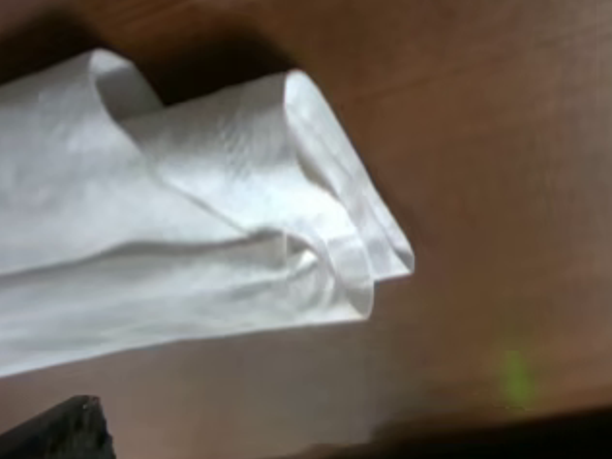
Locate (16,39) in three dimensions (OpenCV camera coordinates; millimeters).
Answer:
(-80, -54, 188)

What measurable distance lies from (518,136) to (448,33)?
43 millimetres

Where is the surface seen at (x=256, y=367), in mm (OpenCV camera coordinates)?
(-23, 67, 316)

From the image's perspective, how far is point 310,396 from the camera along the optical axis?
0.334 metres

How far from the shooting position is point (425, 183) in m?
0.209

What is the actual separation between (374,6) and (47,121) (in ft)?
0.312

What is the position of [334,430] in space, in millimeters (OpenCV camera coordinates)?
(17, 114, 364)

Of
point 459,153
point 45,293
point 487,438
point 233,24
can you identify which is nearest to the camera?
point 233,24

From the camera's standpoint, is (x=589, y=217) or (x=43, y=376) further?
(x=43, y=376)

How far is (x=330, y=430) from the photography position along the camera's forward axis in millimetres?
365

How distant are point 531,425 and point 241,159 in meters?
0.249

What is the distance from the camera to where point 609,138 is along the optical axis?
18.4cm

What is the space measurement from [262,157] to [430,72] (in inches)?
2.11

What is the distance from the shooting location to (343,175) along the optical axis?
0.195 metres

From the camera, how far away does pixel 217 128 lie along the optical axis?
175mm

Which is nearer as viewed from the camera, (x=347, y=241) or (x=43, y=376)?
(x=347, y=241)

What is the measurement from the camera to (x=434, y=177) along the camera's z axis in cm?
20.6

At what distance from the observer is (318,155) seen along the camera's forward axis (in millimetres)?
184

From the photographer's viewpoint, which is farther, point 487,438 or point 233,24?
point 487,438

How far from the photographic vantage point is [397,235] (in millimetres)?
225

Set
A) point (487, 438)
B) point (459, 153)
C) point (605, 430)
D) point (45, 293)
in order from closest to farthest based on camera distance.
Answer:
point (459, 153), point (45, 293), point (605, 430), point (487, 438)

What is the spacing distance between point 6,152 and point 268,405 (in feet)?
0.673

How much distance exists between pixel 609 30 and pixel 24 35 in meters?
0.162
